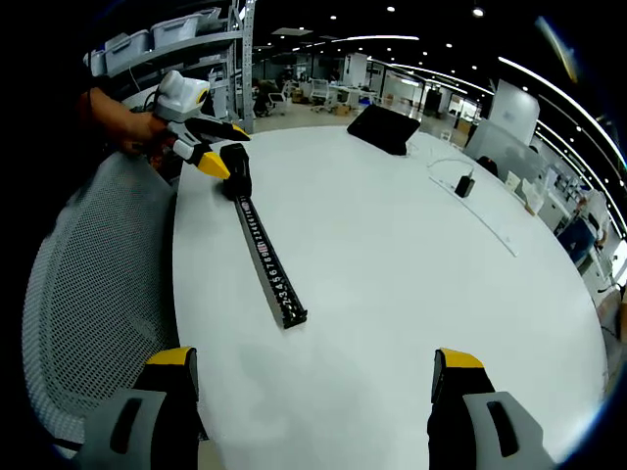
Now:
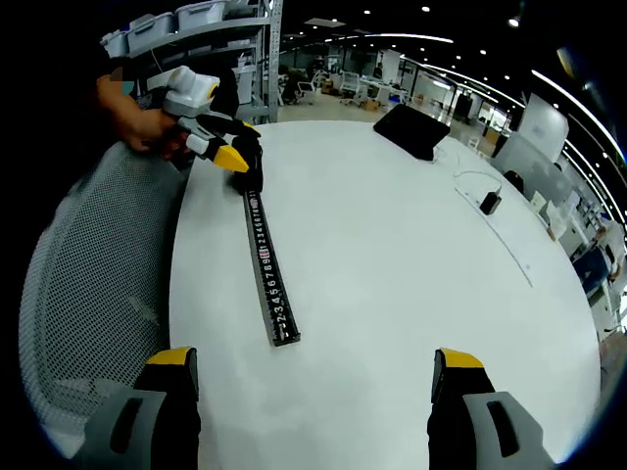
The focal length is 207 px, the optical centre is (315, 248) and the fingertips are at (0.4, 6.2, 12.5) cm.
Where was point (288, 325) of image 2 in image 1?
[294, 306]
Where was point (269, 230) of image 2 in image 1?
[264, 228]
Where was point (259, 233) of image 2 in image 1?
[254, 231]
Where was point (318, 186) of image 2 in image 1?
[303, 187]
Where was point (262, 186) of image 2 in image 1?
[251, 192]
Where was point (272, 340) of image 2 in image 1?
[282, 323]
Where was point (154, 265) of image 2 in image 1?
[153, 275]
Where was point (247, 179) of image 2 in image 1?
[235, 185]
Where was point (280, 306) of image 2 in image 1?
[284, 291]
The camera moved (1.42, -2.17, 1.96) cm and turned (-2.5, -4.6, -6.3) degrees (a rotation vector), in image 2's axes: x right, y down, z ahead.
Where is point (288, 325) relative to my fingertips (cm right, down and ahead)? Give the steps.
Same point in image 1: (294, 306)
Lens distortion: small
With the camera's turn undone = (294, 306) rotated by (2.5, 4.6, 6.3) degrees = (305, 294)
Disparity in y = 294 − 325 = -31 px
Pixels from centre = 294 − 248 = 46 px
Depth = (focal length × move down − pixels from centre × move ahead) / disparity = (207 × (-2.17) − 46 × 1.96) / (-31) = (-449.19 − 90.16) / (-31) = -539.35 / (-31) = 17.4 cm
Right of the camera ≈ -2.4 cm
Down from the camera ≈ 6.8 cm
Offset = (right, down, depth) − fingertips = (-2.4, 6.8, 17.4) − (0.4, 6.2, 12.5) = (-2.8, 0.6, 4.9) cm
Between the fingers? no
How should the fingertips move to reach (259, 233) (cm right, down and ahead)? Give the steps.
Same point in image 1: (254, 231)
Lens distortion: small
With the camera's turn undone = (254, 231) rotated by (2.5, 4.6, 6.3) degrees = (274, 217)
Disparity in y = 217 − 233 = -16 px
Pixels from centre = 217 − 248 = -31 px
Depth = (focal length × move down − pixels from centre × move ahead) / disparity = (207 × (-2.17) − (-31) × 1.96) / (-16) = (-449.19 − (-60.76)) / (-16) = -388.43 / (-16) = 24.3 cm
Right of the camera ≈ -6.8 cm
Down from the camera ≈ -1.8 cm
Offset = (right, down, depth) − fingertips = (-6.8, -1.8, 24.3) − (0.4, 6.2, 12.5) = (-7.2, -8.0, 11.8) cm
Between the fingers? no
